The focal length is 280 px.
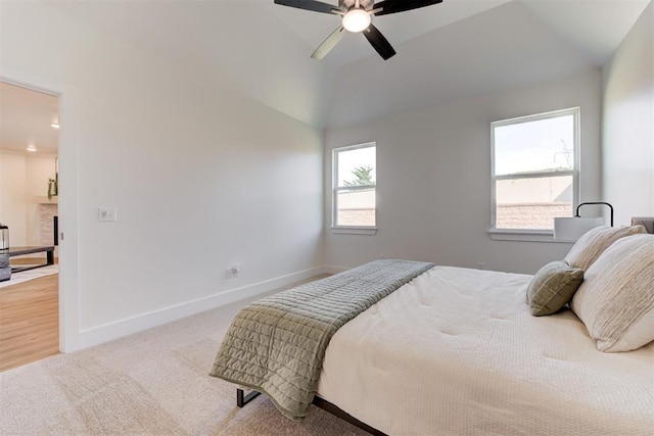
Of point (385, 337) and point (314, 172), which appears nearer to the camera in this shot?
point (385, 337)

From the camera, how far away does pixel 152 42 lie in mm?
2592

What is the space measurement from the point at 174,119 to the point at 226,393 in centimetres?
257

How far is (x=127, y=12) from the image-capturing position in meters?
2.30

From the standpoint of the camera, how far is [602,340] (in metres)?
1.01

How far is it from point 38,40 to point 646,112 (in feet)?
14.5

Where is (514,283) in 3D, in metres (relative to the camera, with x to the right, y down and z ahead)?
(1.30, 0.45, 1.94)

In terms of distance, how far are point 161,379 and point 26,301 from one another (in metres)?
2.97

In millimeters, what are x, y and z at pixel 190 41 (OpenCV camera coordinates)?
(-1329, -1722, 2727)

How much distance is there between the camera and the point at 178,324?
2770 mm

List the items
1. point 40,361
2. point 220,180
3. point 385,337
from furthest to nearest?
1. point 220,180
2. point 40,361
3. point 385,337

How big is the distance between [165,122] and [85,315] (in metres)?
1.86

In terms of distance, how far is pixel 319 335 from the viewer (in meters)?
1.26

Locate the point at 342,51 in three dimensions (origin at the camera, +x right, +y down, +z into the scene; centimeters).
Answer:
(20, -213, 358)

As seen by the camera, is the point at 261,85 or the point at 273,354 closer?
the point at 273,354

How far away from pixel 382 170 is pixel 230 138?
2320 mm

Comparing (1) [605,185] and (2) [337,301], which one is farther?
(1) [605,185]

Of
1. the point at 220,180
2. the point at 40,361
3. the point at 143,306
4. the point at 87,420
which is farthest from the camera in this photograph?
the point at 220,180

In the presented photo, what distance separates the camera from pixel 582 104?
10.1ft

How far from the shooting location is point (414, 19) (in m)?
2.96

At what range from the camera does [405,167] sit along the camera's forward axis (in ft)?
13.9

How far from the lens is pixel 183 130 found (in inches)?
116

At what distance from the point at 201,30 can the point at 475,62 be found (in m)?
3.02
